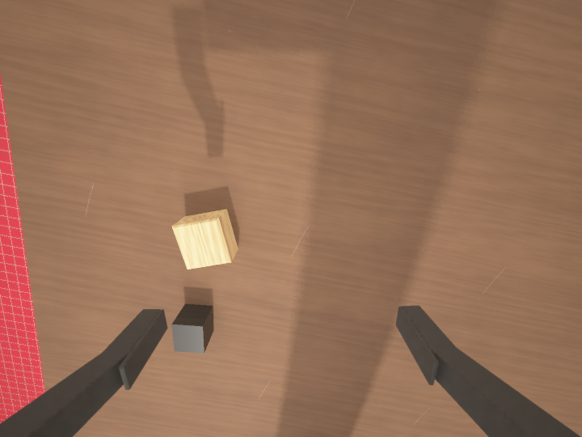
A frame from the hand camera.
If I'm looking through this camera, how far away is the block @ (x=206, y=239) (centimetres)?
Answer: 17.8 centimetres
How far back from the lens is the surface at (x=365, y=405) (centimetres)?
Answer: 26.0 centimetres
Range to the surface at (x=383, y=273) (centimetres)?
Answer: 21.1 centimetres
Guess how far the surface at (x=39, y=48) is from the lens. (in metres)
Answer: 0.164 metres
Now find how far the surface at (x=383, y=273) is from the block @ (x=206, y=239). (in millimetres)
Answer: 145 millimetres
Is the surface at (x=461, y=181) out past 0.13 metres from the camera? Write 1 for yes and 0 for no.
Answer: 1
